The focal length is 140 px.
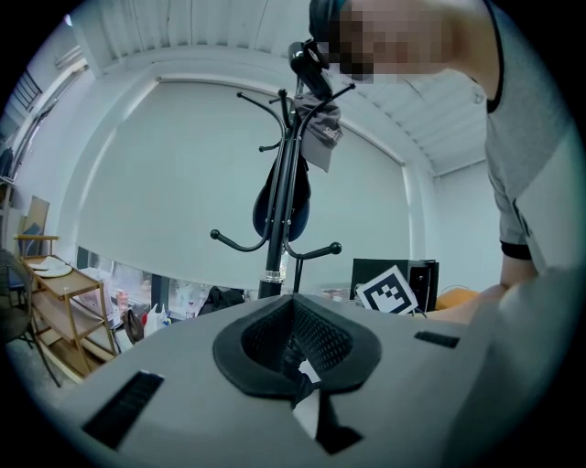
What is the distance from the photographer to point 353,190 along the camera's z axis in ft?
4.22

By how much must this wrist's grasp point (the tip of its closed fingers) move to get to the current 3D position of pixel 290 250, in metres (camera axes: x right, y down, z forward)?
(-0.009, -0.011, 0.171)

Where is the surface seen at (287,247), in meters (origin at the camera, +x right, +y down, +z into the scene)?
(-0.009, 0.036, 0.285)

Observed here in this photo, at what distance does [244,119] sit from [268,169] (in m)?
0.55

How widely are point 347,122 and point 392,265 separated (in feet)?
5.46

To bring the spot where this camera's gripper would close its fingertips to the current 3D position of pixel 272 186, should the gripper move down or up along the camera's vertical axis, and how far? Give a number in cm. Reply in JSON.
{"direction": "up", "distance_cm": 15.7}

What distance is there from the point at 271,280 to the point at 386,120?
232.5 cm

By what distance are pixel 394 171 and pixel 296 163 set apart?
2134 mm

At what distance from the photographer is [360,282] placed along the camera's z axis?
0.75 meters

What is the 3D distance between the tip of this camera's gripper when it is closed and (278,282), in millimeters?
191

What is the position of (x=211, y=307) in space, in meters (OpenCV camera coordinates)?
(-0.500, 0.486, 0.727)

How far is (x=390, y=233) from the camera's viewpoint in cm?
142.8

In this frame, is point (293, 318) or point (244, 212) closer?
point (293, 318)

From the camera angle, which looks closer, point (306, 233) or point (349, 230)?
point (306, 233)

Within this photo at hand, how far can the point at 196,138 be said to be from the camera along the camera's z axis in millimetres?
818

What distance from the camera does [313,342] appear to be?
7.6 cm

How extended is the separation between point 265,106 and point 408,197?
2.29 meters

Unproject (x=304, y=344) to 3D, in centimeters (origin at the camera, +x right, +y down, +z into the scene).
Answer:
(1.0, 8.4, 8.4)

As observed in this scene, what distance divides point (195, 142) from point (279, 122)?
2.929ft

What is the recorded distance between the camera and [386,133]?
146.0 centimetres

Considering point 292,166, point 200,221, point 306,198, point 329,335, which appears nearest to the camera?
point 329,335

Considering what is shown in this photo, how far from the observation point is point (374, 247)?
129.3 centimetres

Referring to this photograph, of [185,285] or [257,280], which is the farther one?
[185,285]

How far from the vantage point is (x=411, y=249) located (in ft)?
5.09

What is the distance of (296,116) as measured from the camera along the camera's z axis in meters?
0.35

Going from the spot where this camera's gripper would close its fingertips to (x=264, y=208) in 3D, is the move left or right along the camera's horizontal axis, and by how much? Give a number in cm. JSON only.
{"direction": "left", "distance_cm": 7.2}

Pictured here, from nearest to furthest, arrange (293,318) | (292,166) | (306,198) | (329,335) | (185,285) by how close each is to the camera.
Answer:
(329,335), (293,318), (292,166), (306,198), (185,285)
